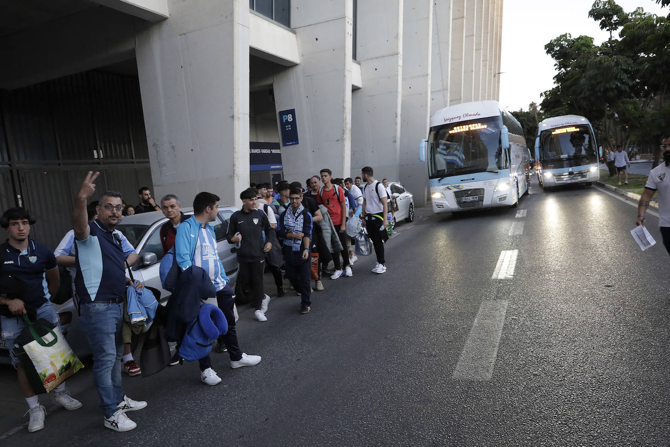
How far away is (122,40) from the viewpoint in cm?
1134

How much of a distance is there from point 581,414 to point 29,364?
4113 millimetres

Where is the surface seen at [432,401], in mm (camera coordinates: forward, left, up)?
(3491, -744, -1360)

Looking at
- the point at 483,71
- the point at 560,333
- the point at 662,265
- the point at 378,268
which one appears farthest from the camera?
the point at 483,71

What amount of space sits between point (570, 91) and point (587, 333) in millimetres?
29288

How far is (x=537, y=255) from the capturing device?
8.12 meters

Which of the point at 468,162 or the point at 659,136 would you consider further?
the point at 659,136

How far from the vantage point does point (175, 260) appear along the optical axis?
409 centimetres

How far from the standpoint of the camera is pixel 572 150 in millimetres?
20548

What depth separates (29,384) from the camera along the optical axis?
3.77 m

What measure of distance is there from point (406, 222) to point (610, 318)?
1175 centimetres

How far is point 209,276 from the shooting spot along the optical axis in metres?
4.24

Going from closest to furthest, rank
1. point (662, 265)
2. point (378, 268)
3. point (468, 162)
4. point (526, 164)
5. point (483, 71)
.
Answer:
1. point (662, 265)
2. point (378, 268)
3. point (468, 162)
4. point (526, 164)
5. point (483, 71)

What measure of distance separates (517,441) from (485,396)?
0.61 metres

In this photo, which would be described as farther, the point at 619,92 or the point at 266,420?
the point at 619,92

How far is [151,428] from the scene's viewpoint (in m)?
3.62

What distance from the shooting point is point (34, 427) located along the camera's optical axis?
3.83 meters

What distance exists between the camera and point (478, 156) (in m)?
14.3

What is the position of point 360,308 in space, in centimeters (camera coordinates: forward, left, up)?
(619, -34, -114)

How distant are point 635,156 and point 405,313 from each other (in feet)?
281

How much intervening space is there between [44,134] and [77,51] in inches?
115

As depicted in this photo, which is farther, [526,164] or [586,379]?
[526,164]

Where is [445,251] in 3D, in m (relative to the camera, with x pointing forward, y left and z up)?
(9.53, -2.30, -0.59)
